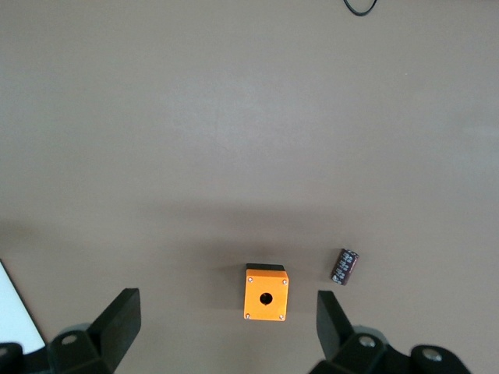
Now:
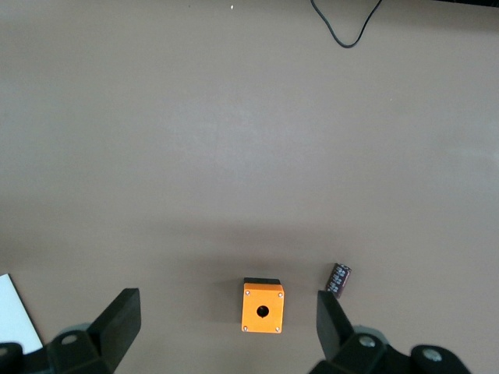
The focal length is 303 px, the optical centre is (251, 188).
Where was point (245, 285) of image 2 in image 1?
[248, 271]
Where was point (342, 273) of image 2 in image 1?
[349, 259]
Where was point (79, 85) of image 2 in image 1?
[67, 56]
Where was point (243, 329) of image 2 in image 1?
[246, 316]
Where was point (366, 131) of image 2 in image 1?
[378, 108]
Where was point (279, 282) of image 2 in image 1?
[283, 268]
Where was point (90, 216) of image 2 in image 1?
[83, 199]
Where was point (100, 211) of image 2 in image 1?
[94, 193]
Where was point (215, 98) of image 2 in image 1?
[215, 71]
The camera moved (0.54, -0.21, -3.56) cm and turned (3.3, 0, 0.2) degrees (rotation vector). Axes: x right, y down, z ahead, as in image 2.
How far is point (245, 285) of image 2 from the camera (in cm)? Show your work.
Match in image 1: (248, 271)
Lens distortion: small
Corrected for the turn = (248, 271) rotated by (-3.3, 0, -0.2) degrees = (248, 290)
Parallax in y = 290 - 285 = 5 px, too small to triangulate
Depth: about 55.5 cm
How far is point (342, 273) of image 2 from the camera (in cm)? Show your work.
Match in image 1: (349, 259)
Lens distortion: small
Corrected for the turn = (349, 259) rotated by (-3.3, 0, -0.2) degrees = (351, 277)
Parallax in x = 351 - 342 = 9 px, too small to triangulate
Depth: about 57.2 cm
